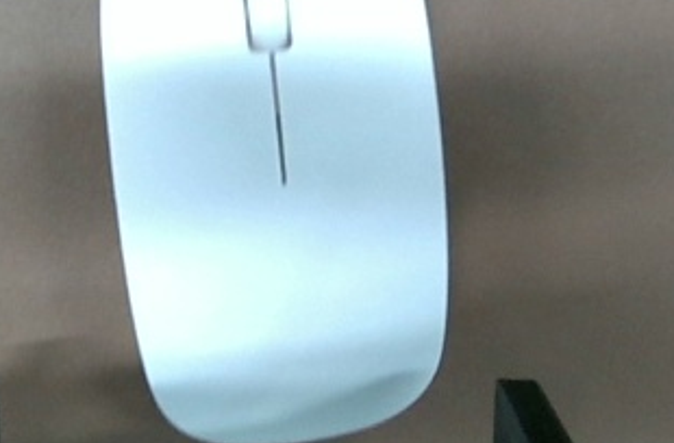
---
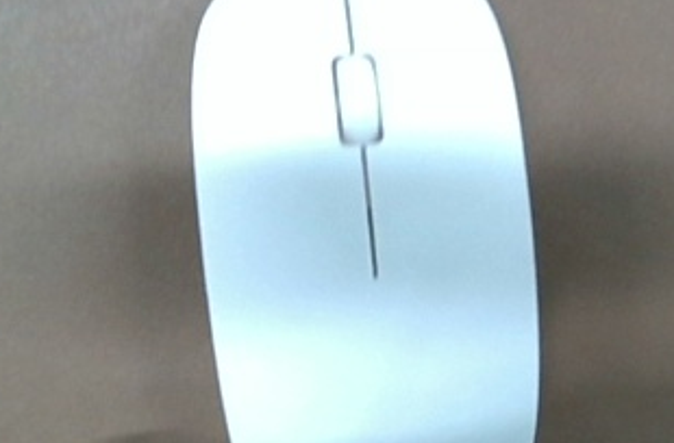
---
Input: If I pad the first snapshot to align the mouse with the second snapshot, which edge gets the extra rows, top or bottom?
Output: top
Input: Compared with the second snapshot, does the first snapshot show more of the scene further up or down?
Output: down
